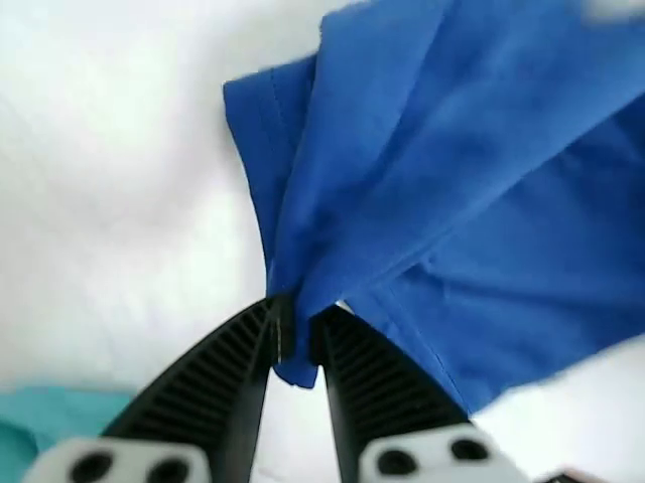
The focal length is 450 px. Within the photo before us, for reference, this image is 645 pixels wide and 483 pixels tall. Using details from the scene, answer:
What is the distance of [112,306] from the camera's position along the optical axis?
0.701 ft

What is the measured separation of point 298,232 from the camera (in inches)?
5.49

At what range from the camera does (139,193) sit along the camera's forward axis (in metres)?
0.192

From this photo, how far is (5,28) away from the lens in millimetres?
168

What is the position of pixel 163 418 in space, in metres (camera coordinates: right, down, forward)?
(-0.029, 0.032, 0.084)

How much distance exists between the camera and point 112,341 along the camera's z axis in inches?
8.71

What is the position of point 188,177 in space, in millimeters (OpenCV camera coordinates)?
(-55, -26, 189)

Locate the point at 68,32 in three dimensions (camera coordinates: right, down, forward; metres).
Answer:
(-0.094, -0.078, 0.169)

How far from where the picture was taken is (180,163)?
7.36 inches

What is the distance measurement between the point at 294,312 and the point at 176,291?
9.9cm

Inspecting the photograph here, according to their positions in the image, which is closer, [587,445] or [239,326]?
[239,326]

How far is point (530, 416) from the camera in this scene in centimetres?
23.5

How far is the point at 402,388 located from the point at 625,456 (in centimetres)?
23.1

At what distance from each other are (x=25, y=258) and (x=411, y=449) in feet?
0.652

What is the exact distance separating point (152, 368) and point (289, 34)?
16.8 centimetres

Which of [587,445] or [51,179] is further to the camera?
[587,445]

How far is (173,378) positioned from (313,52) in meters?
0.128

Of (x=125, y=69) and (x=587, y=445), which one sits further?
(x=587, y=445)

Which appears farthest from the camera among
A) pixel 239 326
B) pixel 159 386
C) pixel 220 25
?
pixel 220 25

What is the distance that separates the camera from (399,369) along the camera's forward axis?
9.9 cm

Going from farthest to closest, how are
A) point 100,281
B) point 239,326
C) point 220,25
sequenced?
point 100,281, point 220,25, point 239,326

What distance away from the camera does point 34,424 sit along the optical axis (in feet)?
0.716

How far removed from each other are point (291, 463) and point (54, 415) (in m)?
0.122
